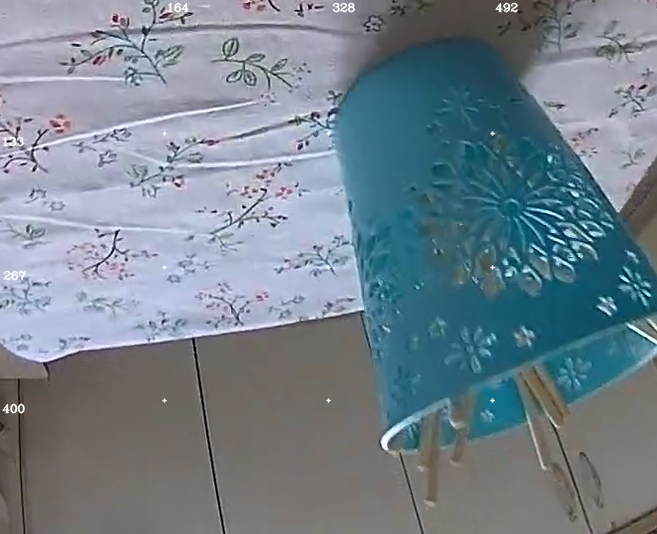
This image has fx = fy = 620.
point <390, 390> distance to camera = 9.0 inches.
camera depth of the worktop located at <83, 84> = 9.5 inches.
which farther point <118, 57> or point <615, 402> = Point <615, 402>.
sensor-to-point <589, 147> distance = 15.1 inches.
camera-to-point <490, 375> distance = 7.6 inches.
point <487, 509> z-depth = 47.1 inches.
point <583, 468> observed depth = 50.1 inches.
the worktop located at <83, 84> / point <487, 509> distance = 47.7 inches.
